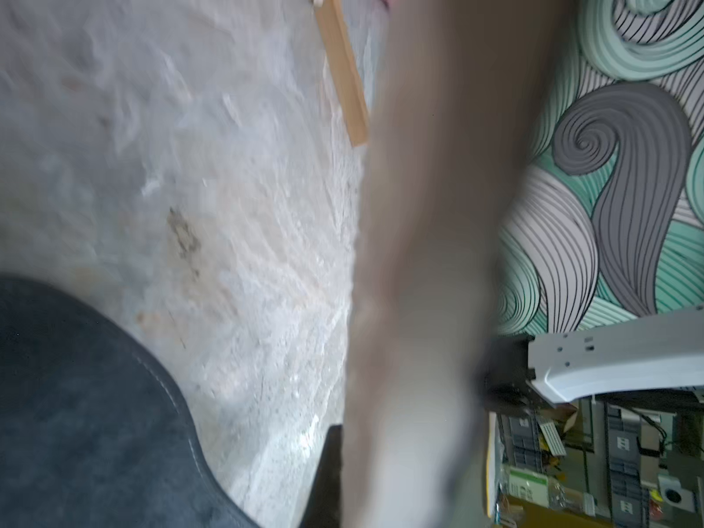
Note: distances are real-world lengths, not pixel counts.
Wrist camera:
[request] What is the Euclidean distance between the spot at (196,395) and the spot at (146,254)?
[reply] 80 mm.
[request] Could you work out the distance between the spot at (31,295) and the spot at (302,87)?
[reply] 237 mm.
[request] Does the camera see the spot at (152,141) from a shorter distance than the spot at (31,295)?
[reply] No.
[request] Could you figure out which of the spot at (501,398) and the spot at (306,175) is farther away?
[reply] The spot at (501,398).
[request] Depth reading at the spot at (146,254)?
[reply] 158 mm.
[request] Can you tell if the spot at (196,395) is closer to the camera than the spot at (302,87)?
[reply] Yes.
